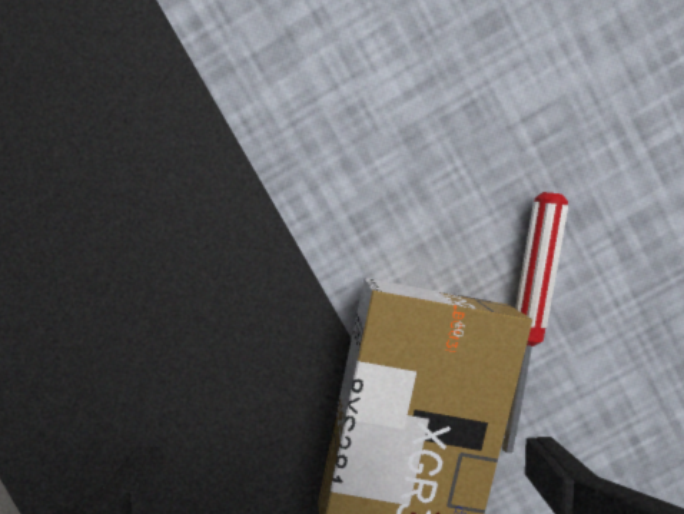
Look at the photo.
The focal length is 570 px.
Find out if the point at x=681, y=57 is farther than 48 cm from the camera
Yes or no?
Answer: No.
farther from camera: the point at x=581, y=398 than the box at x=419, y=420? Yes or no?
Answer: Yes.
